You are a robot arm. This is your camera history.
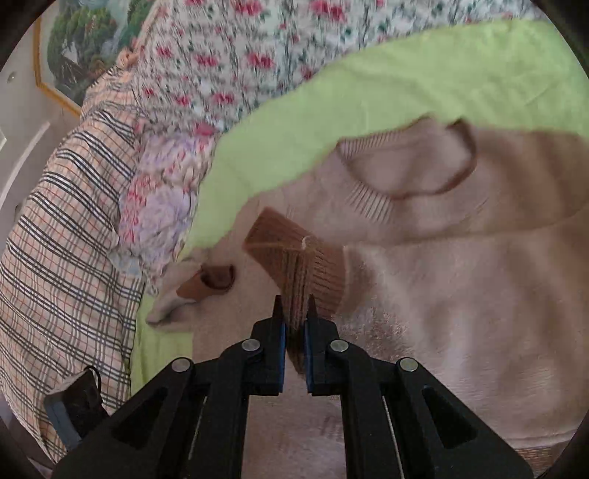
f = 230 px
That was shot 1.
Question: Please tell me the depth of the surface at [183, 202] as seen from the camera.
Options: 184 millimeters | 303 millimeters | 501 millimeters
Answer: 501 millimeters

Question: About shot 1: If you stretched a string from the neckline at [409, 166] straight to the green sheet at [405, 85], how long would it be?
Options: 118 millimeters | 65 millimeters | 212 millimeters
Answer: 118 millimeters

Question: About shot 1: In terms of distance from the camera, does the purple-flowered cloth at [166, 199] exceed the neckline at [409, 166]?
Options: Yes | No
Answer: Yes

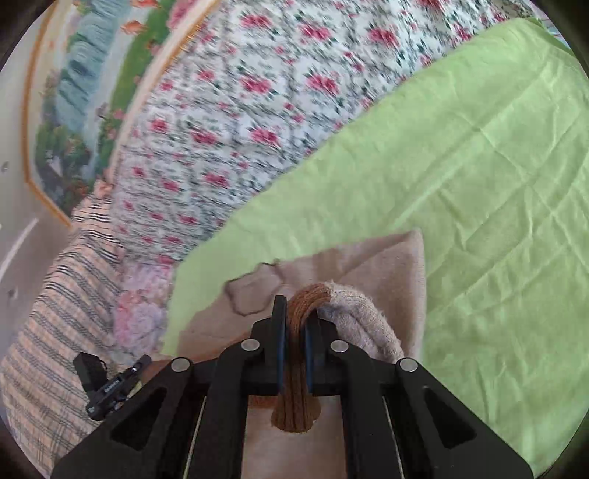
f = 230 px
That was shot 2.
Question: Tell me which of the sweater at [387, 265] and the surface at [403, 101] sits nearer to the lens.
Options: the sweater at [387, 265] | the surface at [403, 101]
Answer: the sweater at [387, 265]

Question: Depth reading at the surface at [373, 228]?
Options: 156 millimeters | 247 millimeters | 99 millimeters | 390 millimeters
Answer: 247 millimeters

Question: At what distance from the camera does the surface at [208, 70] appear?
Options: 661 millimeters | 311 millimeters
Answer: 311 millimeters

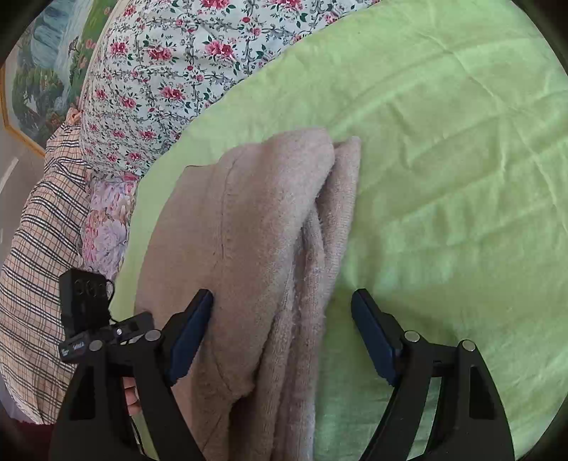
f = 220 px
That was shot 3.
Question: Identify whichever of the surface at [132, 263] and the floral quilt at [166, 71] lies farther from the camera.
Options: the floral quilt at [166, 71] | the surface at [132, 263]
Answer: the surface at [132, 263]

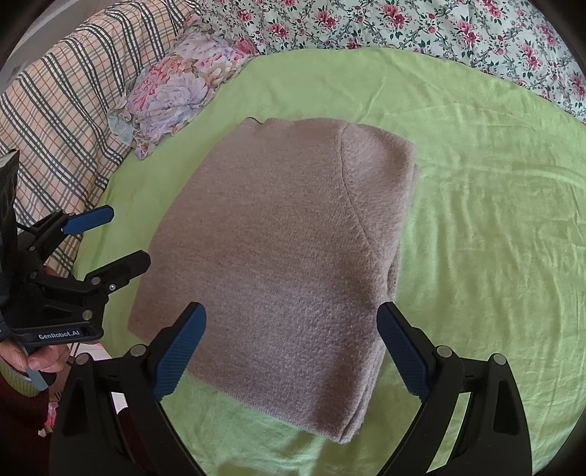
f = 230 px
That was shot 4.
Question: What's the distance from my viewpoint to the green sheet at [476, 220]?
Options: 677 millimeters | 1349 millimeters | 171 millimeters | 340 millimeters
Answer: 171 millimeters

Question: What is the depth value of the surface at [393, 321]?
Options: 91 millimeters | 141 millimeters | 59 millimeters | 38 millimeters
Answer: 91 millimeters

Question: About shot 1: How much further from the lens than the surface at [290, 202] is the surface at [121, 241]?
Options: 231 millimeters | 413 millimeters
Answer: 231 millimeters

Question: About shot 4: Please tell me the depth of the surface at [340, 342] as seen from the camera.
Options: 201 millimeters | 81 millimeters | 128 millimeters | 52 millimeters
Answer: 128 millimeters

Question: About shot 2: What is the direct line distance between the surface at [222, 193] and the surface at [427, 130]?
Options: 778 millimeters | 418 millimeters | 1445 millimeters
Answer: 418 millimeters

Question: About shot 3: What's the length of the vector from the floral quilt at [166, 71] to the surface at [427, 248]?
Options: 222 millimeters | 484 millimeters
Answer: 484 millimeters

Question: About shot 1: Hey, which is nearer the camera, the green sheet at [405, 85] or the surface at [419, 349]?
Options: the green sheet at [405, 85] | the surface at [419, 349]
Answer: the surface at [419, 349]

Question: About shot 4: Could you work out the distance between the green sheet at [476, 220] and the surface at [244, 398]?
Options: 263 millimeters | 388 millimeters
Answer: 263 millimeters

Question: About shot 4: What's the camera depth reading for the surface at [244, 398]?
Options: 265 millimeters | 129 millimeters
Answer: 129 millimeters

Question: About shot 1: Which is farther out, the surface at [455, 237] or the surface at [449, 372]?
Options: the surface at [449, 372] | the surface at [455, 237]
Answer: the surface at [455, 237]

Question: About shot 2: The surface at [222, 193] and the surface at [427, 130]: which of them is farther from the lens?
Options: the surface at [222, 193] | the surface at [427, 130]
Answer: the surface at [222, 193]

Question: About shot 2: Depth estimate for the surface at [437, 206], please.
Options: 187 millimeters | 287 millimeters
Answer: 187 millimeters

